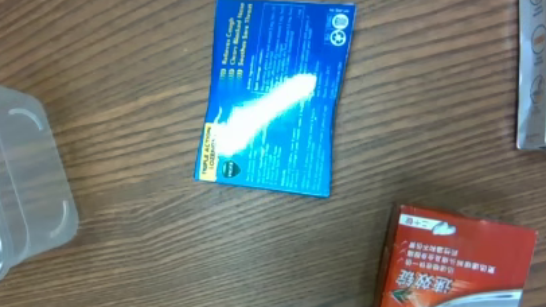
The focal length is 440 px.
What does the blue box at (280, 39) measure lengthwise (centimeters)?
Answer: 10.9 cm
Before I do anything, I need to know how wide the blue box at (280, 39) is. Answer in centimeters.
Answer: 7.3 cm
